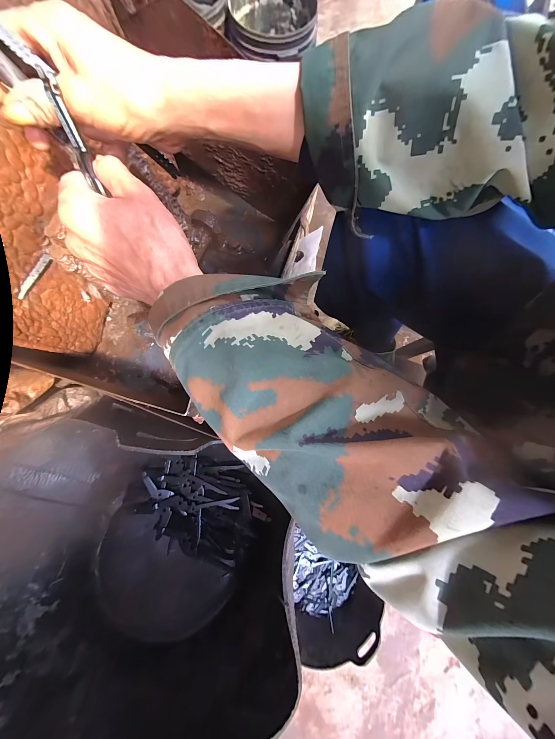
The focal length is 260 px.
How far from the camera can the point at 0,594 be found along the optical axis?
0.327 meters

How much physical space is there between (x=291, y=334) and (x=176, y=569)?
1.588ft

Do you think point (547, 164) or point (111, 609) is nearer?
point (547, 164)

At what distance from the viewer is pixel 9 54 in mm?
180

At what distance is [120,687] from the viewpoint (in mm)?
327

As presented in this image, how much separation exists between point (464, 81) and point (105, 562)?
27.88 inches

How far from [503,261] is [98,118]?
37.4 centimetres

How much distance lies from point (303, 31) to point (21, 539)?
68.25 inches

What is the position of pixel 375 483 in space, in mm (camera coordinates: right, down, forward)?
(54, 63, 145)

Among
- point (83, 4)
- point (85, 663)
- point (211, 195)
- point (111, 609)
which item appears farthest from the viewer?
point (211, 195)

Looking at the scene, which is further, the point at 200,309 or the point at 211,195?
the point at 211,195

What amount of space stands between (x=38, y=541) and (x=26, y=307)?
0.337 m

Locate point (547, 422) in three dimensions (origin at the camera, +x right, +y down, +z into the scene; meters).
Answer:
(0.230, 0.044, 0.221)

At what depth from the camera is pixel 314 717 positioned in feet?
3.171

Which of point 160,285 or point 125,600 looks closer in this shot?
point 160,285

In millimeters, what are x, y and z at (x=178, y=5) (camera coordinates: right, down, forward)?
(-109, -402, 280)

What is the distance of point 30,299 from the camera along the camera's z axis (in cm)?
32.7

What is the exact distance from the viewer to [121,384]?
43.2cm

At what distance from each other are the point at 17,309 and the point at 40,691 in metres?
0.431

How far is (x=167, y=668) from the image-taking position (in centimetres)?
35.7

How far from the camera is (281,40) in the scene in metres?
1.013

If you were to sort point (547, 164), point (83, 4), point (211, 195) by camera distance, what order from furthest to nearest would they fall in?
point (211, 195), point (83, 4), point (547, 164)

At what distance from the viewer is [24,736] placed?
0.842 ft
